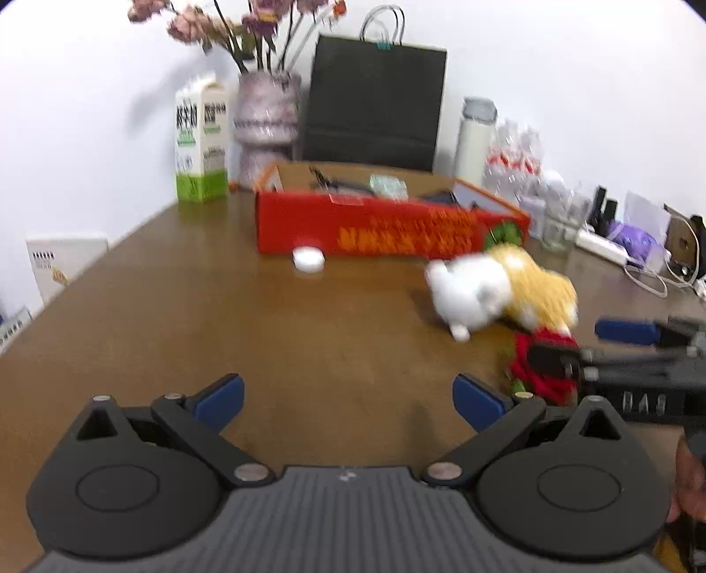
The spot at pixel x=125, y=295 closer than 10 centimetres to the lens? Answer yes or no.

no

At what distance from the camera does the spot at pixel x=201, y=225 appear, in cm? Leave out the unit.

40.6

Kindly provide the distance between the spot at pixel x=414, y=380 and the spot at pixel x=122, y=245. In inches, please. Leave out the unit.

14.7

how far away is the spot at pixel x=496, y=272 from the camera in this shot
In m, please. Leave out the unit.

0.242

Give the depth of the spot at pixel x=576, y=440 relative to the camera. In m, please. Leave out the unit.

0.061

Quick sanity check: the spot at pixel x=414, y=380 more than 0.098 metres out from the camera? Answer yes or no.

yes

